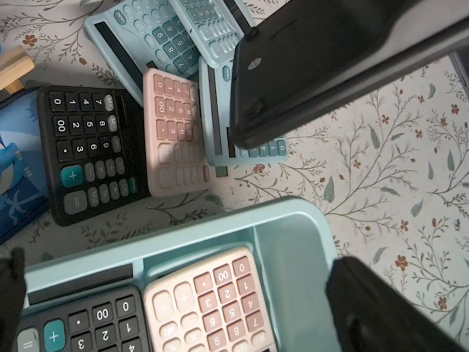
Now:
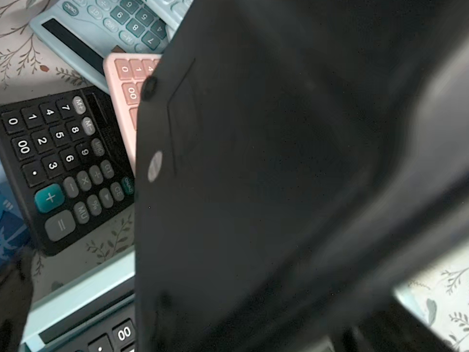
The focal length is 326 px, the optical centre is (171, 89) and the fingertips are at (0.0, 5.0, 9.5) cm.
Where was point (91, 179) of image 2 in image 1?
[105, 170]
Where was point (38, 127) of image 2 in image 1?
[74, 112]
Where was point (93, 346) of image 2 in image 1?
[73, 318]
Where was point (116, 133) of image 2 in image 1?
[136, 136]
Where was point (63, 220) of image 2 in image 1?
[78, 198]
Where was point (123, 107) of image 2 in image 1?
[152, 117]
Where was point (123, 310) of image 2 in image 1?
[105, 293]
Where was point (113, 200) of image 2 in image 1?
[119, 194]
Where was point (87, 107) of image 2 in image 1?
[114, 106]
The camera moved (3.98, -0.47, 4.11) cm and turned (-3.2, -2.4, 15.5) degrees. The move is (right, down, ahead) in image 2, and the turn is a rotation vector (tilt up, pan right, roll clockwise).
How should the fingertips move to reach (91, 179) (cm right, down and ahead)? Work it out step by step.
Same point in image 1: (105, 170)
Lens distortion: small
With the camera's turn undone = (105, 170) rotated by (3.2, 2.4, -15.5) degrees = (141, 163)
Disparity in x = 141 - 91 = 50 px
Pixels from centre = 141 - 171 = -30 px
Depth = (focal length · move right - pixels from centre · move ahead) / disparity = (326 · 3.98 - (-30) · 4.11) / 50 = (1297.48 - (-123.3)) / 50 = 1420.78 / 50 = 28.4 cm
Right of the camera ≈ -7.0 cm
Down from the camera ≈ 7.3 cm
Offset = (right, down, depth) - fingertips = (-7.0, 7.3, 28.4) - (0.0, 5.0, 9.5) = (-7.0, 2.3, 18.9) cm
Between the fingers? no
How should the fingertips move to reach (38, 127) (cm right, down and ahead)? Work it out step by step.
Same point in image 1: (74, 112)
Lens distortion: small
With the camera's turn undone = (74, 112) rotated by (3.2, 2.4, -15.5) degrees = (96, 117)
Disparity in x = 96 - 38 = 58 px
Pixels from centre = 96 - 171 = -75 px
Depth = (focal length · move right - pixels from centre · move ahead) / disparity = (326 · 3.98 - (-75) · 4.11) / 58 = (1297.48 - (-308.25)) / 58 = 1605.73 / 58 = 27.7 cm
Right of the camera ≈ -11.4 cm
Down from the camera ≈ 3.0 cm
Offset = (right, down, depth) - fingertips = (-11.4, 3.0, 27.7) - (0.0, 5.0, 9.5) = (-11.4, -2.0, 18.2) cm
Between the fingers? no
